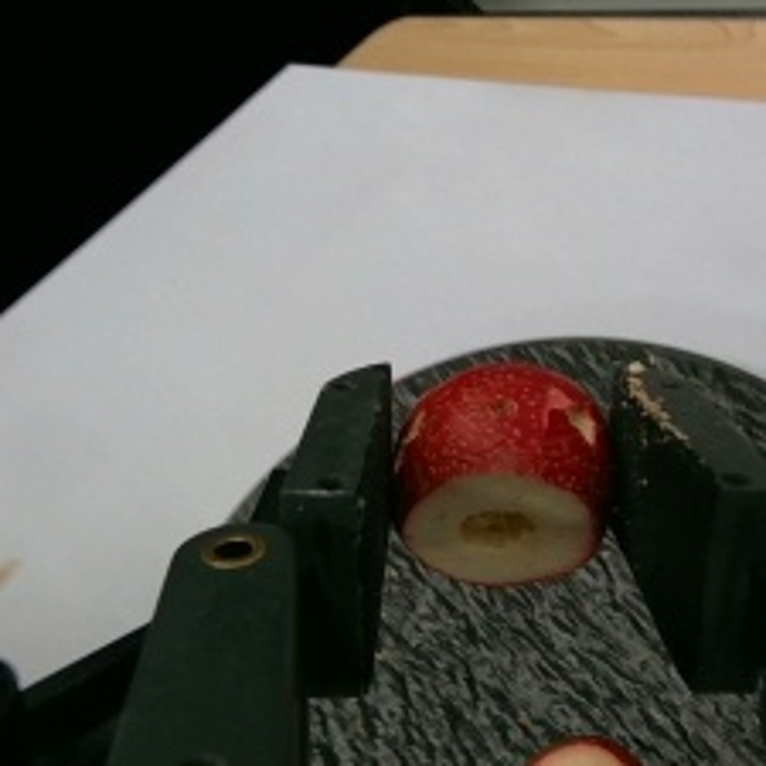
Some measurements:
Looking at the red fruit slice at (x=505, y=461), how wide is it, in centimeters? About 2.7 cm
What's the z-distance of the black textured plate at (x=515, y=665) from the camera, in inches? About 7.4 in
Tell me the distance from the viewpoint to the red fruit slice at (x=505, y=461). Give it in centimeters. About 9.1 cm
